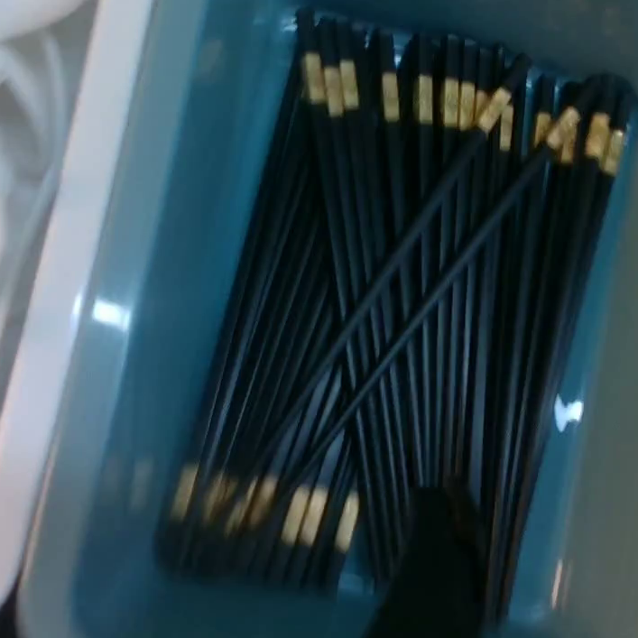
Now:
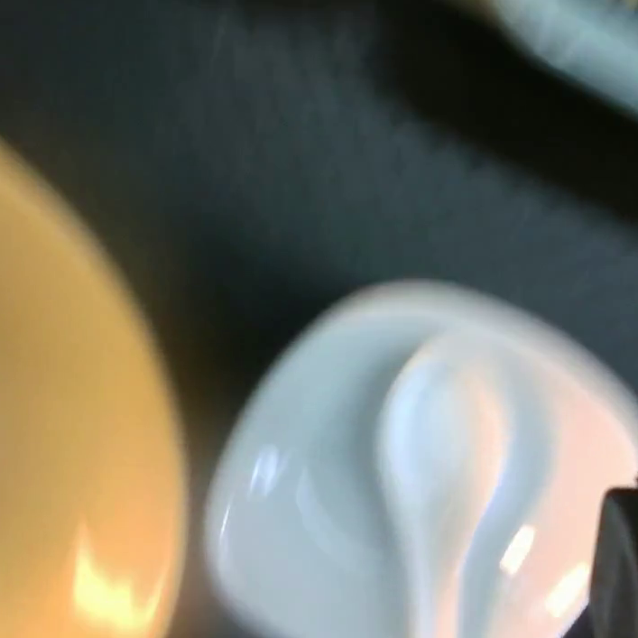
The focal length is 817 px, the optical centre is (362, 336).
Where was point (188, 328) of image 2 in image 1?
out of view
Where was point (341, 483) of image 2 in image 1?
out of view
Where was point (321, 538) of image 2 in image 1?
out of view
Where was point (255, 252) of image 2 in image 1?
out of view
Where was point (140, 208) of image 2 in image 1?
out of view
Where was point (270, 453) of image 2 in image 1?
out of view
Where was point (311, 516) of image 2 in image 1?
out of view
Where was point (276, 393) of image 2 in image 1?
out of view
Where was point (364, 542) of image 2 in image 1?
out of view
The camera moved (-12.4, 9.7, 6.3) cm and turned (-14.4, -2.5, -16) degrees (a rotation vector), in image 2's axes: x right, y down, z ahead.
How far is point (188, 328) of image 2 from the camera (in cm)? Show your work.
In image 1: out of view, so can't triangulate
Depth by eye ~ 26.0 cm
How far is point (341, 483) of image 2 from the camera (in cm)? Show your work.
In image 1: out of view, so can't triangulate
Depth by eye ~ 27.4 cm
